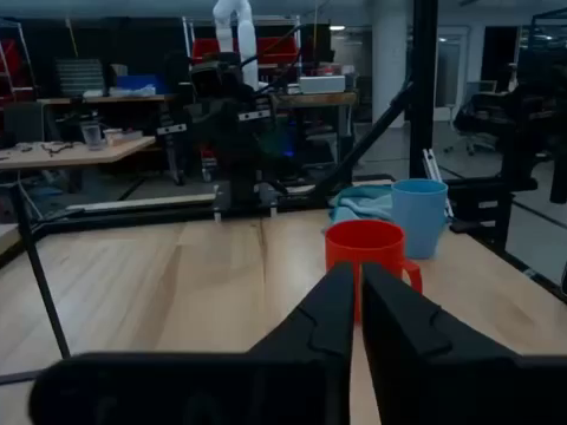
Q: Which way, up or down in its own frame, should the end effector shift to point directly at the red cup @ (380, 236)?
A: In the tool frame, the vertical direction toward the red cup @ (380, 236) is down.
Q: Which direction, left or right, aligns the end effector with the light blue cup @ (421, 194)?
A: Easy: right.
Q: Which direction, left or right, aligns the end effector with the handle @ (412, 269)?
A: Easy: right.
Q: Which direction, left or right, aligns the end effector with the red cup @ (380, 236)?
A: Easy: right.
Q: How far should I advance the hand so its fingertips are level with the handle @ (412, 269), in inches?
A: Approx. 8.9 inches.
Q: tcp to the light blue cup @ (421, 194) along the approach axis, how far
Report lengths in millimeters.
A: Something like 391 millimeters.
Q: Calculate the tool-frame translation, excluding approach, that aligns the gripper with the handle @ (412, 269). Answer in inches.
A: The alignment correction needed for the handle @ (412, 269) in the tool frame is 2.7 inches to the right and 4.5 inches down.
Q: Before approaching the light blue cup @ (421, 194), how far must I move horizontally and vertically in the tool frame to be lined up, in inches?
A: Move 4.4 inches to the right and 3.6 inches down.
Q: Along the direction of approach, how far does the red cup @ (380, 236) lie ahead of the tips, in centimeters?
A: Roughly 31.7 centimeters ahead of the tips.
